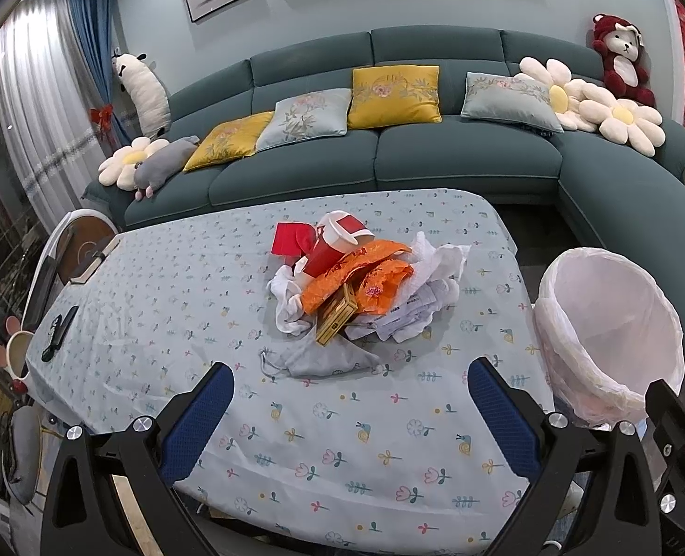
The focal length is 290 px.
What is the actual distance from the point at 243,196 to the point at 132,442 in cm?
112.0

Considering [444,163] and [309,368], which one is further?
[444,163]

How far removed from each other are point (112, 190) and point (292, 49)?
1.288m

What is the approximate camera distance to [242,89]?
1.371 m

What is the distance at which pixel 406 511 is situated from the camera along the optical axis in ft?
0.596

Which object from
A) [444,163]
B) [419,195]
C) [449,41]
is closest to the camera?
[419,195]

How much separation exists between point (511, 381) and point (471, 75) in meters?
1.390

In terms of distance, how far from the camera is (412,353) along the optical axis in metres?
0.303

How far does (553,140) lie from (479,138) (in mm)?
357

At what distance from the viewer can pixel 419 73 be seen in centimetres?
102.9

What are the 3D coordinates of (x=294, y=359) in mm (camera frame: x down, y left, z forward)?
(91, 55, 312)

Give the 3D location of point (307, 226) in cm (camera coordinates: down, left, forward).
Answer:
(-8.8, 6.0, 48.1)

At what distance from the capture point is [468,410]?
0.783 ft

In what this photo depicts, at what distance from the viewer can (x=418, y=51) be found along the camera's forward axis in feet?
3.595

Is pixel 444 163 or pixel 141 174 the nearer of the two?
pixel 444 163

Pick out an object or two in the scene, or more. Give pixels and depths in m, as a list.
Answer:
- table (170, 301): 0.460 m

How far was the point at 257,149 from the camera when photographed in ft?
3.780

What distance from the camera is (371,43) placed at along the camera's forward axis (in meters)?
1.132
